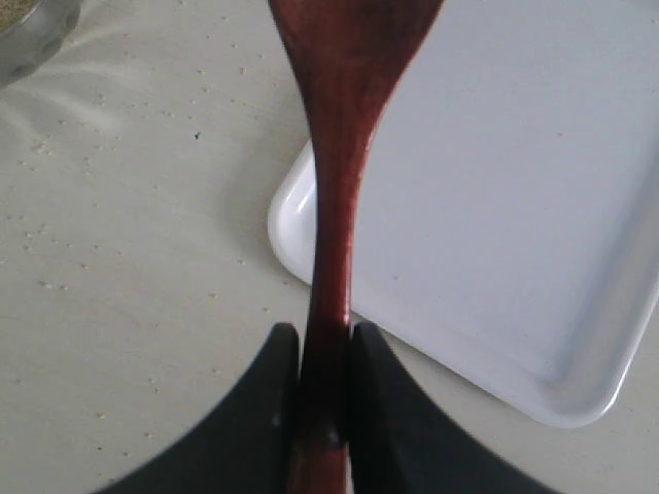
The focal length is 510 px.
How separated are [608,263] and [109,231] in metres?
0.266

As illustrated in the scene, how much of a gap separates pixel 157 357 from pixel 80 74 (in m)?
0.157

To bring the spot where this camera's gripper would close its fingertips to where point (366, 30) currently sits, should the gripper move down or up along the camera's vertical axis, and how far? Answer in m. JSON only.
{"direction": "up", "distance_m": 0.072}

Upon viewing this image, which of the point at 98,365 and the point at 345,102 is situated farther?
the point at 98,365

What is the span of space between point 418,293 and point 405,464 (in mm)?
205

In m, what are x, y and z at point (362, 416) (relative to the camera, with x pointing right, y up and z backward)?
(0.007, -0.035, -0.095)

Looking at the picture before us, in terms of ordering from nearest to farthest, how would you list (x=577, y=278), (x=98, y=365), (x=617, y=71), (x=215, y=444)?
(x=215, y=444), (x=98, y=365), (x=577, y=278), (x=617, y=71)

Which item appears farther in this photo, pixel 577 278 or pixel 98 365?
pixel 577 278

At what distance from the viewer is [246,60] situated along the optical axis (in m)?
0.287

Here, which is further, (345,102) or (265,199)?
(265,199)

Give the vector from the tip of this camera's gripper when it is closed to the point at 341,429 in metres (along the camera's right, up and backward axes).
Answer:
(0.003, -0.009, 0.019)

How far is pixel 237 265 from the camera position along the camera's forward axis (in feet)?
0.866

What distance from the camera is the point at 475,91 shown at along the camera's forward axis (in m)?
0.293

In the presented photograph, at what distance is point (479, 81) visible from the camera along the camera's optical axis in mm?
294

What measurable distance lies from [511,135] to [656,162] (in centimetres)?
8.5

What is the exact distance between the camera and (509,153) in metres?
0.287

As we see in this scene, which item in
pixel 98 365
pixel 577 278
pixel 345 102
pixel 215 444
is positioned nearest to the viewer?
pixel 215 444

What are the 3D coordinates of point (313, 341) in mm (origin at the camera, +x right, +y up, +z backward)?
(-3, -23, -102)

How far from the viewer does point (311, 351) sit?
0.101 m

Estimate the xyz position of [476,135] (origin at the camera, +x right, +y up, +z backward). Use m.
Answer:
(0.084, 0.051, -0.288)

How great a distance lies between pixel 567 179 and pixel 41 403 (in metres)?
0.296

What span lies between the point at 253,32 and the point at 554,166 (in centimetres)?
18.6

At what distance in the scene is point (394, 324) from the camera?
0.854 feet

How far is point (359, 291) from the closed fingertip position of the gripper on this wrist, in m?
0.146

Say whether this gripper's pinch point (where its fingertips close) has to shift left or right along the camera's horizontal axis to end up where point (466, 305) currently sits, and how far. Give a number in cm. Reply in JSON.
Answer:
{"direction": "right", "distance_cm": 7.4}

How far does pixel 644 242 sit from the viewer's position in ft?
0.922

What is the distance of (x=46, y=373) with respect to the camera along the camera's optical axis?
247 mm
